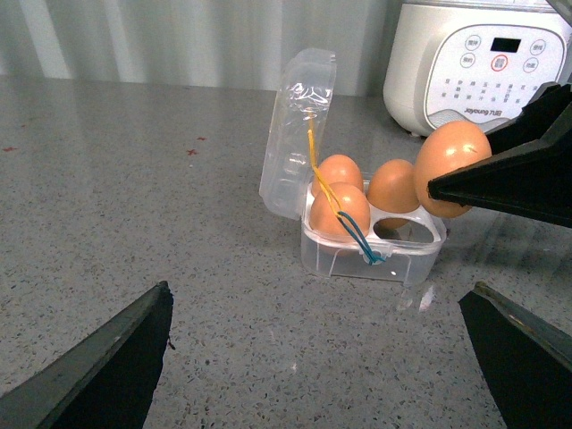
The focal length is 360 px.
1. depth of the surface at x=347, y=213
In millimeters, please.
232
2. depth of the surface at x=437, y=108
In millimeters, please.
458
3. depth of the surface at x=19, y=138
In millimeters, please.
446
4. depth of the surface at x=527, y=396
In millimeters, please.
79
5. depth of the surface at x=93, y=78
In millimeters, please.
734
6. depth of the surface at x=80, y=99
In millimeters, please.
611
